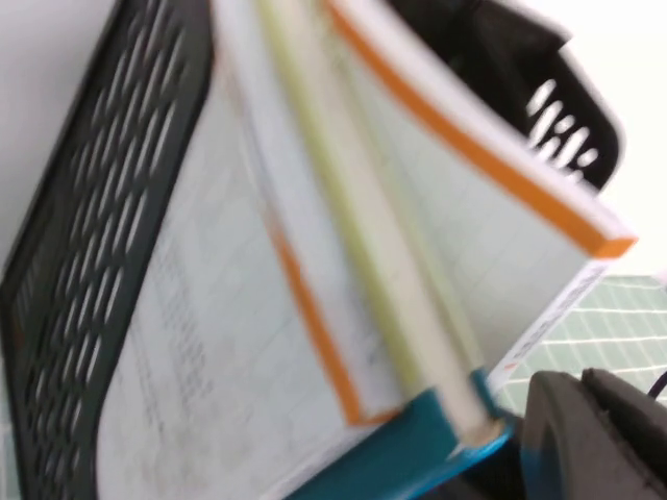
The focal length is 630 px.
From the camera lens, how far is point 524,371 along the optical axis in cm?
66.0

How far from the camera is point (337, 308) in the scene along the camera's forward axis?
0.16 meters

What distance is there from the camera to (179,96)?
0.23 metres

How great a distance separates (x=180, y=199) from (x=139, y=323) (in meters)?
0.05

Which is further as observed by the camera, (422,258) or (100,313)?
(100,313)

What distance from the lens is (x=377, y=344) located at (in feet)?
0.50

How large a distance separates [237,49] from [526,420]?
0.468ft

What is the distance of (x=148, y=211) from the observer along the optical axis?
244mm

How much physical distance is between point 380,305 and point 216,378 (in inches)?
2.61

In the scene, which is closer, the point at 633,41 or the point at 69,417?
the point at 69,417

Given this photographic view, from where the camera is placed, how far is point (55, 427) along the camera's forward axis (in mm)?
318

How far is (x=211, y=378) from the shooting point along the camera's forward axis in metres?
0.20

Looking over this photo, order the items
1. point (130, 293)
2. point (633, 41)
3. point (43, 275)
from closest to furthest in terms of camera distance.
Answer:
point (130, 293) < point (43, 275) < point (633, 41)

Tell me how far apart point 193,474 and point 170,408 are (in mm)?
26

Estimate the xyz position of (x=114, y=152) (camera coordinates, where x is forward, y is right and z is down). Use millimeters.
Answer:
(280, -97, -46)

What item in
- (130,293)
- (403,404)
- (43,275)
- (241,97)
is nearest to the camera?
(403,404)

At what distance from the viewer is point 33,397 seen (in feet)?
1.15

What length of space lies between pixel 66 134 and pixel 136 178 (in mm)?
100

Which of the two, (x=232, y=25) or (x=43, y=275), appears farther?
(x=43, y=275)

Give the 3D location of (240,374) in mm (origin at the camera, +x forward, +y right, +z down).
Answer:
(182, -28, 34)

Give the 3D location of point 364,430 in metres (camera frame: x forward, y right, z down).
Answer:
(0.148, 0.007, 0.041)

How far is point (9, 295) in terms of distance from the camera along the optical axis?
1.314ft

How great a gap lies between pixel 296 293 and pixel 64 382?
199 millimetres
